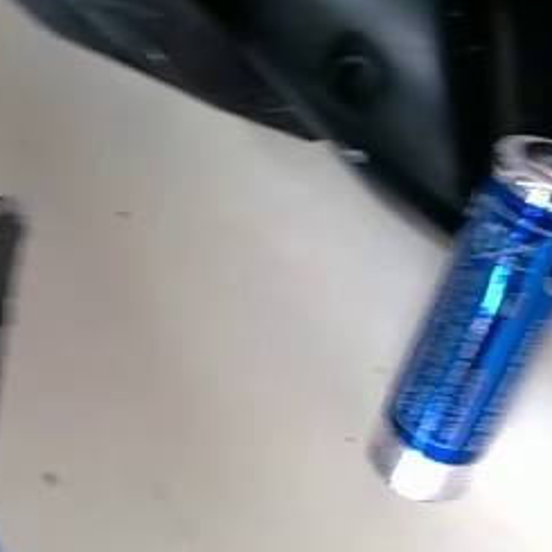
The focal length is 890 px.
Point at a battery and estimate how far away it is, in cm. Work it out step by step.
Pixel: (546, 199)
Opposite edges: (438, 293), (533, 345)
Span in the image = √((533 - 438)² + (345 - 293)²) = 108 px
Actual span ≈ 1.2 cm
Distance from the camera = focal length × actual span / span in the image = 890 × 1.2 / 108 = 9.9 cm
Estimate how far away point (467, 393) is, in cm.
10.7
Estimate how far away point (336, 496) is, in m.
0.14
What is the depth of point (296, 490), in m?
0.14
